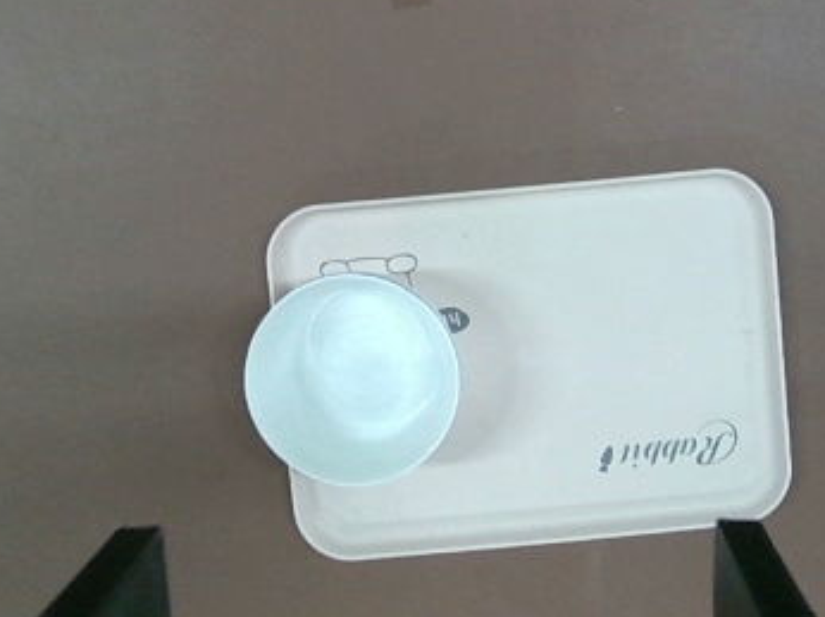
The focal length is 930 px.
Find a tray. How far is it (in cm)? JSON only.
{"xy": [609, 306], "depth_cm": 56.6}
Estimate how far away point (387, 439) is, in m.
0.55
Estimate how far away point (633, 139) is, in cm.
56.2
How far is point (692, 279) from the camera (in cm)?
56.5
